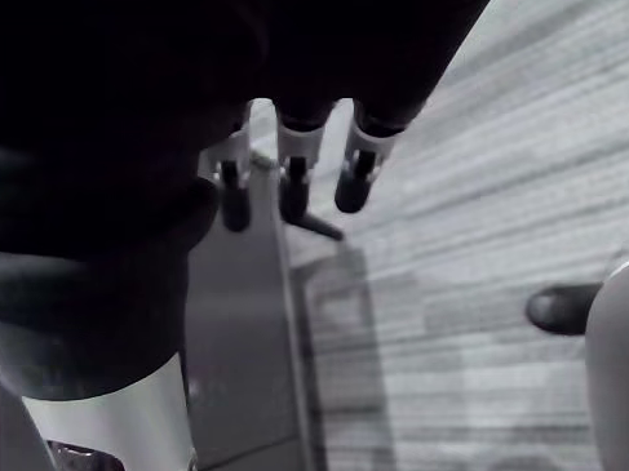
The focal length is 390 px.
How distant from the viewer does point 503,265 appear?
0.58 metres

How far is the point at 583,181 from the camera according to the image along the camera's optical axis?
545mm

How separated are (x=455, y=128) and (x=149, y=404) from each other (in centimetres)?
66.4

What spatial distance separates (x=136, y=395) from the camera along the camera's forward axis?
0.07 meters

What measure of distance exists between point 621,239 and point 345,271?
1.322 feet

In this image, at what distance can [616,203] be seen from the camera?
52.0 cm

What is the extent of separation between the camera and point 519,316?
1.824ft

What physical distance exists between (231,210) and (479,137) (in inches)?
22.70

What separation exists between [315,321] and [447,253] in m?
0.28

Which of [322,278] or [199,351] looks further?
[322,278]

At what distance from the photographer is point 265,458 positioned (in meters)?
0.43

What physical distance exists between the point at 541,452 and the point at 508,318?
0.611ft

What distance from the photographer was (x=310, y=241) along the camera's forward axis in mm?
777

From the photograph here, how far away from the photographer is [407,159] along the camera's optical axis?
27.15 inches

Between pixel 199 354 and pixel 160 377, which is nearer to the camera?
pixel 160 377

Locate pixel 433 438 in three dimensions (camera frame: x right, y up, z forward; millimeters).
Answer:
(190, -323, 592)

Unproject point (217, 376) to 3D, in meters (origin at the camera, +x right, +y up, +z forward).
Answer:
(-0.105, -0.153, 0.404)

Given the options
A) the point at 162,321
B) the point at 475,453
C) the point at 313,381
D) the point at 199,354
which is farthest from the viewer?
the point at 313,381

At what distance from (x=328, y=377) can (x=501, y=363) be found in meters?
0.30

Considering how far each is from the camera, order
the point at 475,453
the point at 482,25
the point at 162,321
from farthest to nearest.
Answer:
the point at 482,25, the point at 475,453, the point at 162,321

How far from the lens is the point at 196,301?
40.9cm

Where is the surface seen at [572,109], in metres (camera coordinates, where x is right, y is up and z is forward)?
(0.356, 0.173, 0.565)

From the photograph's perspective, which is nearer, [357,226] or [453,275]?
[453,275]
